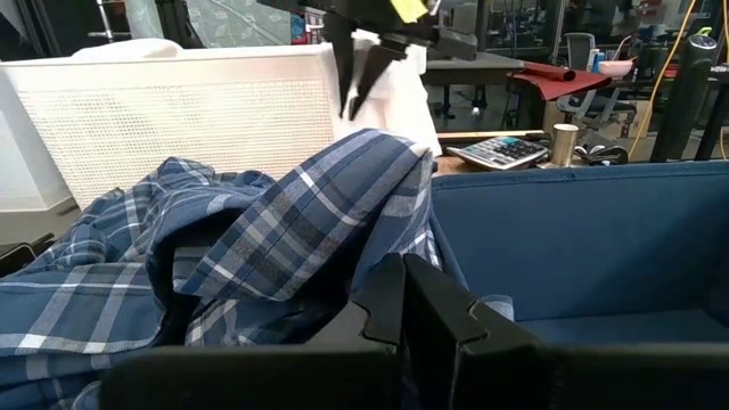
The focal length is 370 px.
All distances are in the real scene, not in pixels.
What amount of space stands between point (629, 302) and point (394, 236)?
1.048 feet

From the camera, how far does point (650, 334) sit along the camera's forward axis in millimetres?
299

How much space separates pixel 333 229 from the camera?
0.10 metres

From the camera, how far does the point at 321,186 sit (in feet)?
0.33

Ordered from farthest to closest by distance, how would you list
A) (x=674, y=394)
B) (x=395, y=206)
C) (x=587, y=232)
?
(x=587, y=232) → (x=395, y=206) → (x=674, y=394)

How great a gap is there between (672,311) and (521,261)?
15.5cm

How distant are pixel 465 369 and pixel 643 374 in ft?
0.09

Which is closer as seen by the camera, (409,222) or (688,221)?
(409,222)

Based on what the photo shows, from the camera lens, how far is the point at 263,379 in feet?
0.11

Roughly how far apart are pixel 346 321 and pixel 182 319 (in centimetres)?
9.2

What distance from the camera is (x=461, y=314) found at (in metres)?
0.07

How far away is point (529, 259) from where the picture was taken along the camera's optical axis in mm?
297

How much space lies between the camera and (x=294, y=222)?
0.339 feet

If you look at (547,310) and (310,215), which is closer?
(310,215)

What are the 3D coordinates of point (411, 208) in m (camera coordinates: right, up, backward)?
(0.013, -0.001, -0.103)

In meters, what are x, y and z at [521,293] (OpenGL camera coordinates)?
(0.130, -0.073, -0.308)

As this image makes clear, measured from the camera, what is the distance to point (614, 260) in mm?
303
